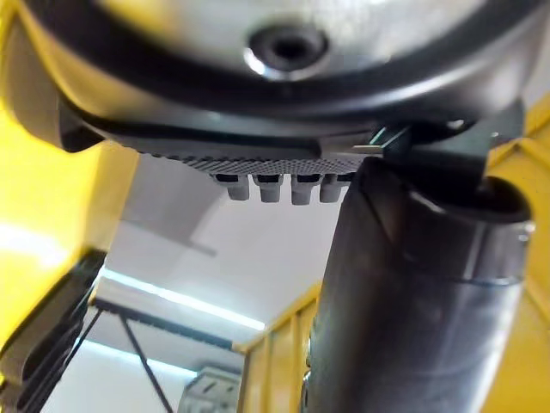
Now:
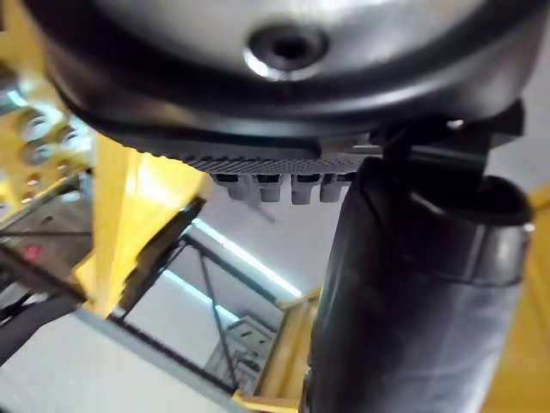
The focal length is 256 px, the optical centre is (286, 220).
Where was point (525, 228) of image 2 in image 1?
on the gripper
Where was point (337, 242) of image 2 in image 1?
on the gripper
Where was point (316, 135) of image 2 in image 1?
on the gripper
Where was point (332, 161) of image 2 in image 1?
on the gripper
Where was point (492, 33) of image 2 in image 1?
on the gripper
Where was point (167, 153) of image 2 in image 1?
on the gripper
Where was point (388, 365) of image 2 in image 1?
on the gripper
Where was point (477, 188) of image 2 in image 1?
on the gripper
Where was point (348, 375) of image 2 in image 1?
on the gripper
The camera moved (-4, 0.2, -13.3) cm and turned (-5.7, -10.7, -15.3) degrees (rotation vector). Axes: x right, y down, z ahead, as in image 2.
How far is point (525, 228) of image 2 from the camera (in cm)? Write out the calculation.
In image 1: it moves with the camera, so can't triangulate
Depth: about 4.5 cm
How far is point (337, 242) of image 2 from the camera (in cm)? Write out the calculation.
In image 1: it moves with the camera, so can't triangulate
Depth: about 7.5 cm
